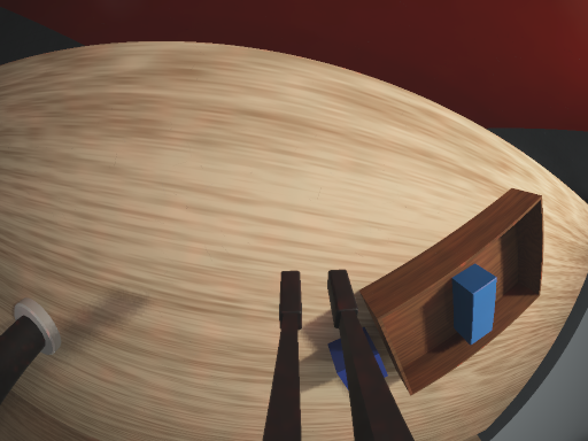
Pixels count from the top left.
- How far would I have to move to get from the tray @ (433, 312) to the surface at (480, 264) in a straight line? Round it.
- The straight-line distance between the tray @ (433, 312) and the surface at (480, 264) is 3 inches.
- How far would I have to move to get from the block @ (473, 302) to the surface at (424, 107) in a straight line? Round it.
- The straight-line distance between the block @ (473, 302) and the surface at (424, 107) is 8 inches.
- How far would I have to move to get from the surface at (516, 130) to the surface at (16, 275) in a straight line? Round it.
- The straight-line distance between the surface at (516, 130) and the surface at (16, 275) is 73 inches.
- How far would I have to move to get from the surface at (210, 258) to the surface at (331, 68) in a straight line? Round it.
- The straight-line distance between the surface at (210, 258) and the surface at (331, 68) is 8 inches.
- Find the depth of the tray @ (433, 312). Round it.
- The depth of the tray @ (433, 312) is 10 inches.
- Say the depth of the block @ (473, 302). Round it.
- The block @ (473, 302) lies at roughly 8 inches from the camera.
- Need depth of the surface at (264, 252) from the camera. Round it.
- In this image, the depth of the surface at (264, 252) is roughly 9 inches.
